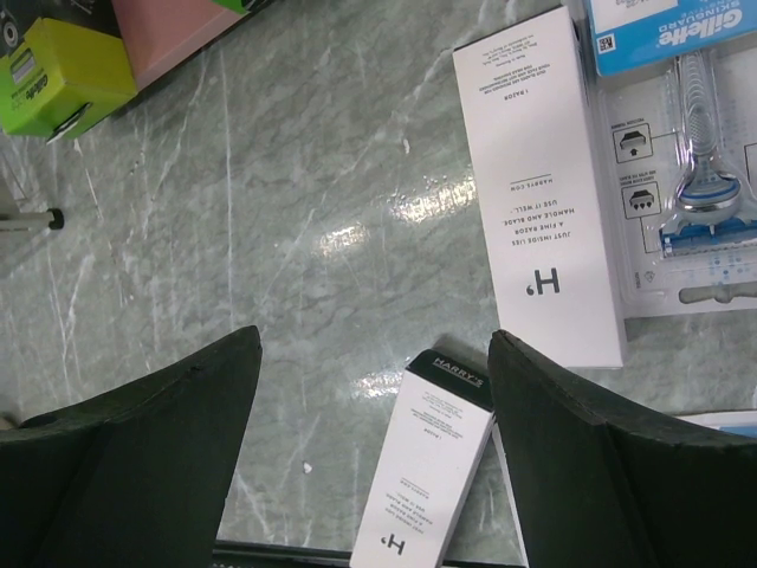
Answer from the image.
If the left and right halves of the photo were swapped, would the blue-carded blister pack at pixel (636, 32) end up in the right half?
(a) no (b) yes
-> (a)
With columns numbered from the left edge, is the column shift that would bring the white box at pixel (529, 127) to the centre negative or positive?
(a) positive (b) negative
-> (b)
